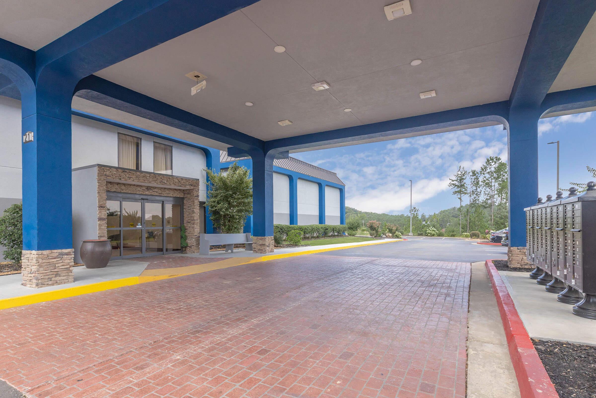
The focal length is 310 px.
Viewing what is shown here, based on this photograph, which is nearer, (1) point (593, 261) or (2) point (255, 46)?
(1) point (593, 261)

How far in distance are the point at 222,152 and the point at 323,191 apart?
1149 cm

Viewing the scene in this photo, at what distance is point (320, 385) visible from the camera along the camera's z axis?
114 inches

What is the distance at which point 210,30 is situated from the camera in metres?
6.05

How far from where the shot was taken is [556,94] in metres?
9.07

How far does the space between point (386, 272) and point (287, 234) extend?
13.4 meters

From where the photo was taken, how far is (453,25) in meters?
5.99

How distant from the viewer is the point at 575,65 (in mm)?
7426

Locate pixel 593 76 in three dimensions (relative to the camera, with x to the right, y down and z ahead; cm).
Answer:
(784, -323, 816)

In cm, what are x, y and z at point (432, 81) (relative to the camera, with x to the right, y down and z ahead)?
(369, -322, 843)

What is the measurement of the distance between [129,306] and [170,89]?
6.04 m

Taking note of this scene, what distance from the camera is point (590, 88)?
346 inches

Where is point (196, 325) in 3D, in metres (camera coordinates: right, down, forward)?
(-1.51, 1.88, 4.60)

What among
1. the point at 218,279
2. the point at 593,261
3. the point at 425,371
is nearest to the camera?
the point at 425,371

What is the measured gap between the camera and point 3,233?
8805 millimetres

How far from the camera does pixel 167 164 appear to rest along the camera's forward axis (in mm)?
15039

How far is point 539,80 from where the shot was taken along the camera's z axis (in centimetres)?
732

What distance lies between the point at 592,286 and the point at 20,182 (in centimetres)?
1448

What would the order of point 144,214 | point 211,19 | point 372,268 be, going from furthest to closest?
point 144,214 → point 372,268 → point 211,19

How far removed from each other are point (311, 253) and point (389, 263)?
462cm

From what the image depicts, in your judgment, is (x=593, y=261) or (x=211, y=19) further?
(x=211, y=19)

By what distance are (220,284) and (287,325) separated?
3502 mm

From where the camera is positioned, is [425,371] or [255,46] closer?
[425,371]
